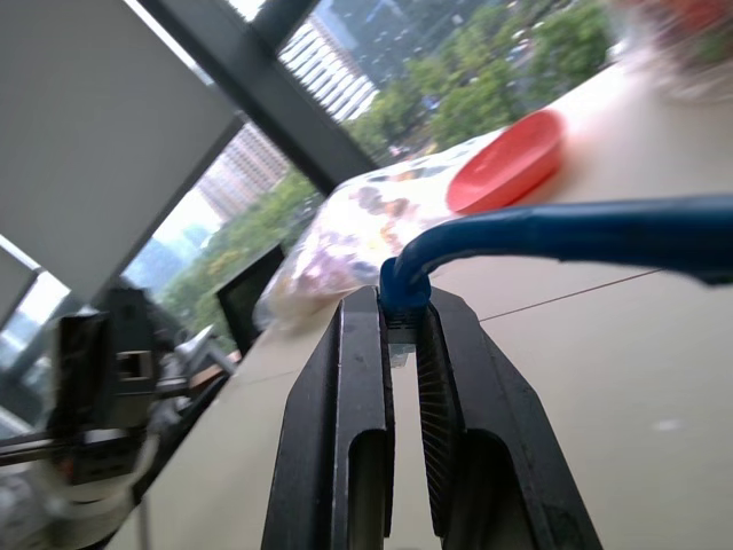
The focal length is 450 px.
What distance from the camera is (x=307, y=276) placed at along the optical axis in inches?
26.30

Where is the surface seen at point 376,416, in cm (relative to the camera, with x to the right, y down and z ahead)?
(0.2, 1.9, 6.1)

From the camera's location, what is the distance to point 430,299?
3.37 inches

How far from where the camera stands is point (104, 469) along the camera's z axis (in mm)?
234

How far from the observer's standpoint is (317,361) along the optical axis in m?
0.07

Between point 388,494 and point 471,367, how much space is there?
0.02m

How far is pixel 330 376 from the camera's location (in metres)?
0.07

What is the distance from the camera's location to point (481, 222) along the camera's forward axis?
6.3cm

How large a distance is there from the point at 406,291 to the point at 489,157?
1.607 feet

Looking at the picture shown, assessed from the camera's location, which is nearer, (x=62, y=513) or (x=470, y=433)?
(x=470, y=433)

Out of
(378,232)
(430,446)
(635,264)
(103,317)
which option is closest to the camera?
(635,264)

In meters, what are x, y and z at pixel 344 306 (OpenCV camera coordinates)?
(-0.003, 0.006, 0.084)

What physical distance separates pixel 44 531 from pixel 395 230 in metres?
0.43

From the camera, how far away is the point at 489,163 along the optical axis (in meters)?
0.53

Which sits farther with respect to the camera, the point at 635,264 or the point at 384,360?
the point at 384,360

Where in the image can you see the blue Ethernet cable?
[550,234]

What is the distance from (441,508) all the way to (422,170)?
58.1cm

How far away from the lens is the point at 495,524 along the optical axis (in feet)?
0.20
